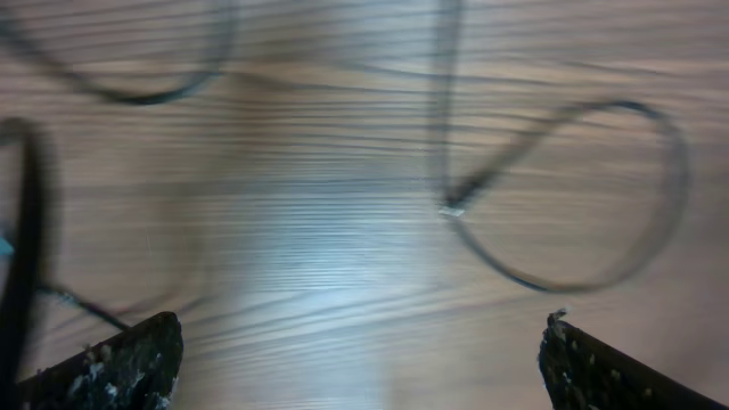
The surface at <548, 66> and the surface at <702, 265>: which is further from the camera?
The surface at <702, 265>.
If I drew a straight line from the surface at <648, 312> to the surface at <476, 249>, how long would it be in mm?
179 millimetres.
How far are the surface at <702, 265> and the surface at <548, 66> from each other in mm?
227 millimetres.
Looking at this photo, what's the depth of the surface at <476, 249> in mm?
279 millimetres.
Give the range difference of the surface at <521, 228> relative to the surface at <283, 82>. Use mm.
55 millimetres.
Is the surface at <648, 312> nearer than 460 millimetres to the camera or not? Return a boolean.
True
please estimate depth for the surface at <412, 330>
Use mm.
308 millimetres.
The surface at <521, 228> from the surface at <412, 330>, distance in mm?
121 millimetres.
